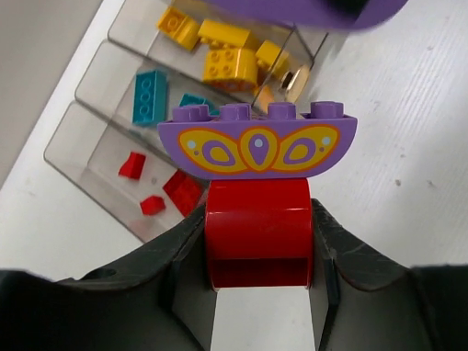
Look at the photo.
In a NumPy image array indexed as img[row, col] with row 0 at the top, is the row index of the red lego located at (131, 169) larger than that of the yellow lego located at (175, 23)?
yes
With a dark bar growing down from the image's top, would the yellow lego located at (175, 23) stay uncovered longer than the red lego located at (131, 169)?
no
